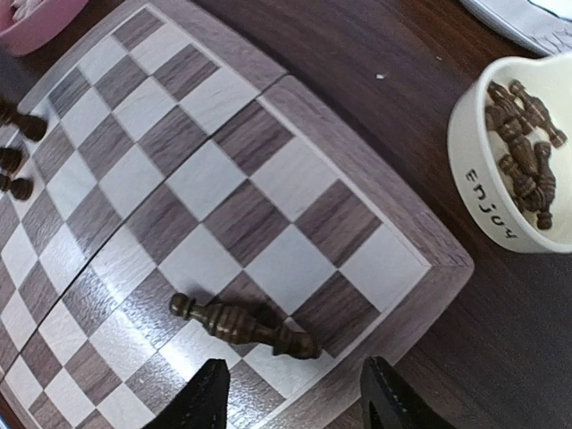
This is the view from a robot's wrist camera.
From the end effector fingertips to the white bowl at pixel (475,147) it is 14 centimetres.
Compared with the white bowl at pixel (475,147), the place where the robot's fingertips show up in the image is lower.
